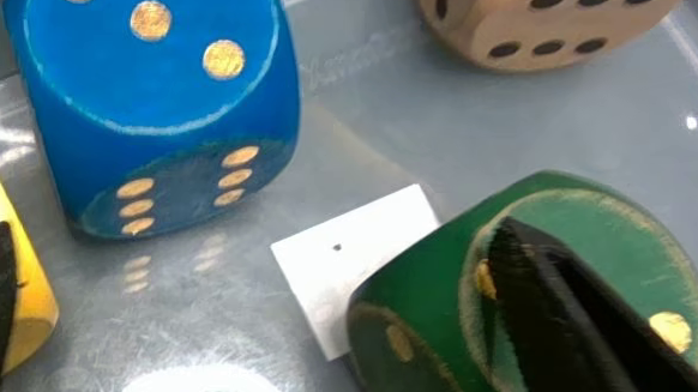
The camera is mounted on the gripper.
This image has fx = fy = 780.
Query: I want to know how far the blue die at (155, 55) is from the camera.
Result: 5.6 inches
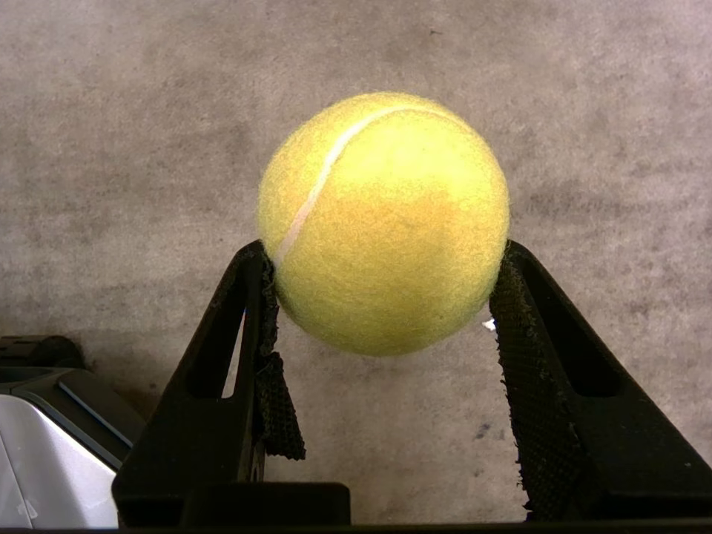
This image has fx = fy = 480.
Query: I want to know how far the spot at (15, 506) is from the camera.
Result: 11.9 inches
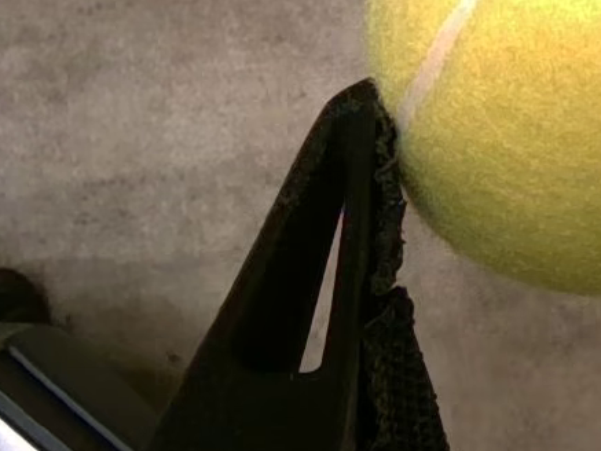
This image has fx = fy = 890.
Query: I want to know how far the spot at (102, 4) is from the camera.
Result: 23.2 inches
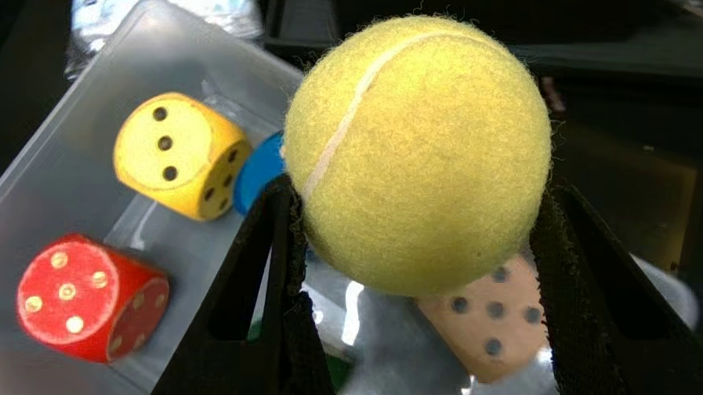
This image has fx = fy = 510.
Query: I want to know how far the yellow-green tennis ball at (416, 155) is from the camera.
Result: 3.5 inches
